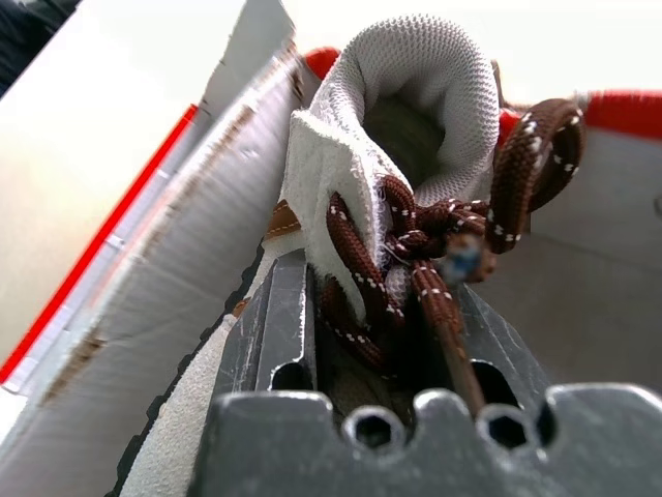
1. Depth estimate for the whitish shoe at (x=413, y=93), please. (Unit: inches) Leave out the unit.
3.6
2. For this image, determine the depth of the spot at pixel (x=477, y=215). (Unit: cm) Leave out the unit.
6.6
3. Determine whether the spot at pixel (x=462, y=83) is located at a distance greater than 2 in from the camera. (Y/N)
Y
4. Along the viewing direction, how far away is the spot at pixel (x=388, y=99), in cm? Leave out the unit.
9.6
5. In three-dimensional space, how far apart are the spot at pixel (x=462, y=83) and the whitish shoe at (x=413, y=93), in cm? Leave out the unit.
1.1
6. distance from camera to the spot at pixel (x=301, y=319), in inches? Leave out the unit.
2.6
